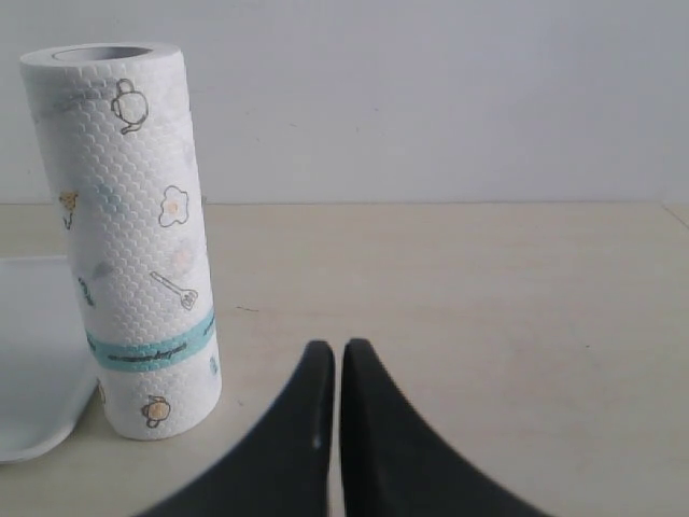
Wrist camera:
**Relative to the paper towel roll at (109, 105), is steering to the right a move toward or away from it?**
away from

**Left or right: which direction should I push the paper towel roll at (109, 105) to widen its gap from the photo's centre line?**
left

